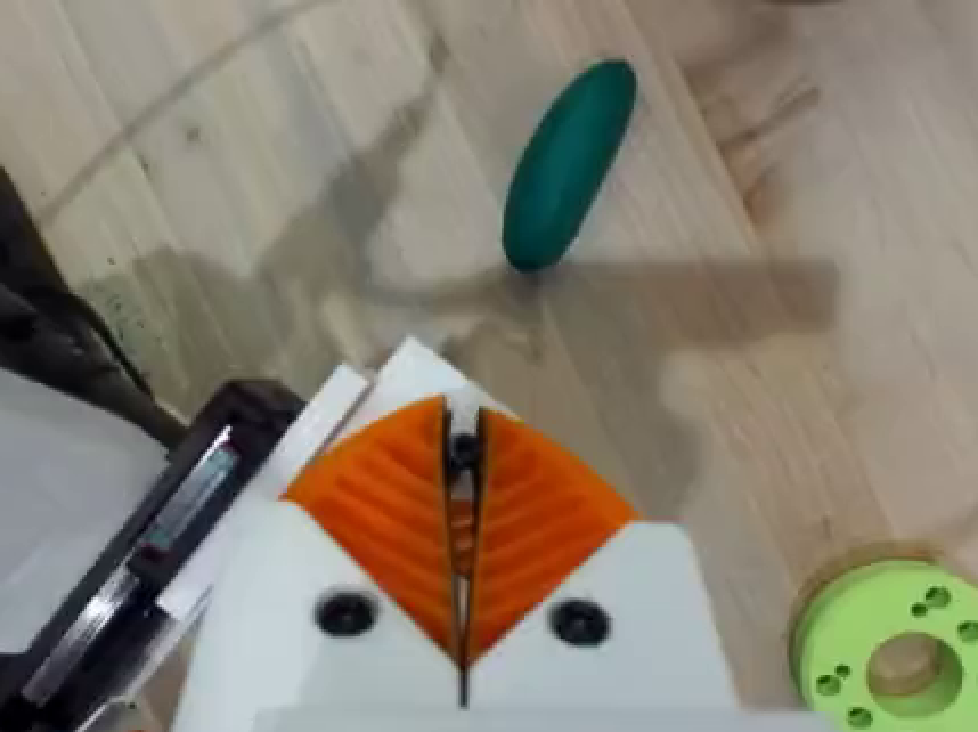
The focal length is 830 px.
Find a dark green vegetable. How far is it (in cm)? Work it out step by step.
Pixel: (573, 149)
Edge pixels: (515, 266), (614, 60)
Size in the image = √((614 − 515)² + (266 − 60)²) = 229 px
Real size ≈ 8.7 cm
Depth = focal length × real size ÷ size in the image = 830 × 8.7 ÷ 229 = 31.5 cm
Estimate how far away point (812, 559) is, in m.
0.36
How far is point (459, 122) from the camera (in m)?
0.36
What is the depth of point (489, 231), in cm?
36.3
